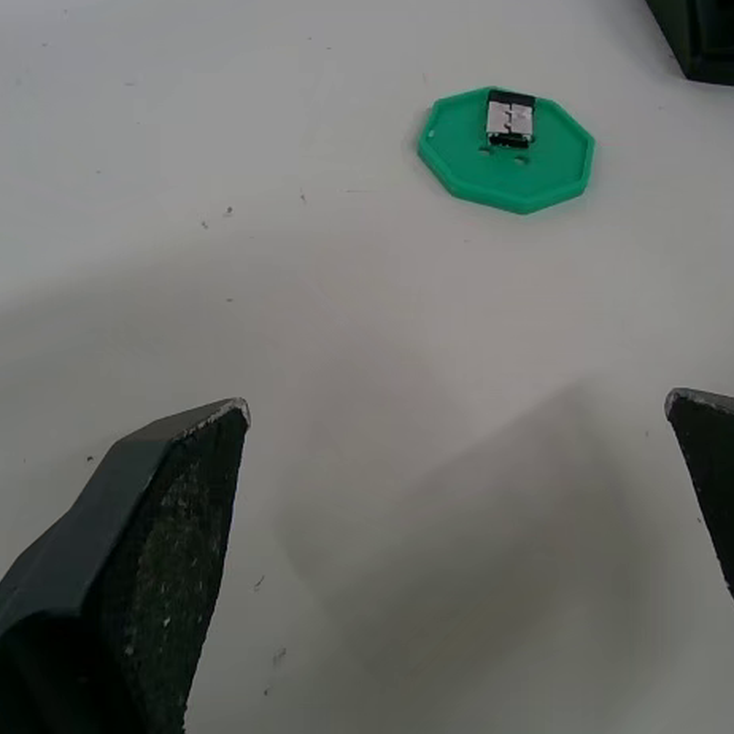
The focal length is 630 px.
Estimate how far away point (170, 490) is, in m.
0.071
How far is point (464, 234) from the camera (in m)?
0.167
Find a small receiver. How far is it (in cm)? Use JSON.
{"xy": [509, 123], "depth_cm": 18.2}
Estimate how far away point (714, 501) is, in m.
0.090
